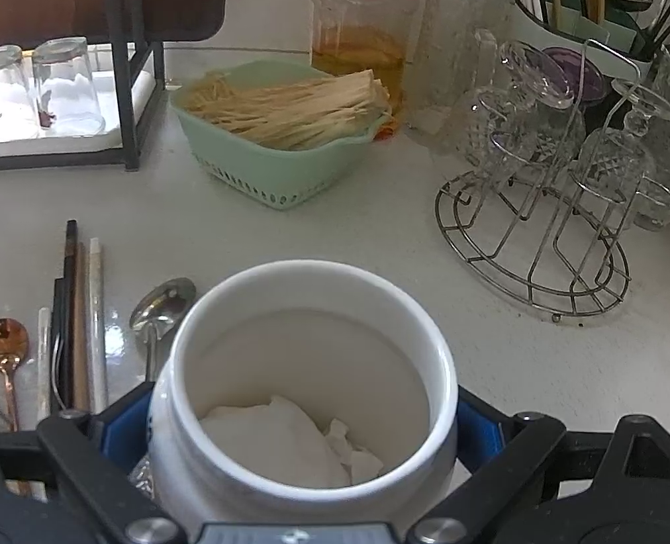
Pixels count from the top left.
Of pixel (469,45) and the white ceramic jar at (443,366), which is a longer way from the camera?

pixel (469,45)

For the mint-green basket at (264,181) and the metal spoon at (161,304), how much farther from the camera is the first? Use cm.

around 5 cm

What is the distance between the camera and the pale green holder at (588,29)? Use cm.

around 37 cm

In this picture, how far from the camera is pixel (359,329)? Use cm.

around 12 cm

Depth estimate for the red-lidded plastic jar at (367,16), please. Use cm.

around 36 cm

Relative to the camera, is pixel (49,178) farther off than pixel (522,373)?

yes

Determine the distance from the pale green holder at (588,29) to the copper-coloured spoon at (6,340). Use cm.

around 52 cm

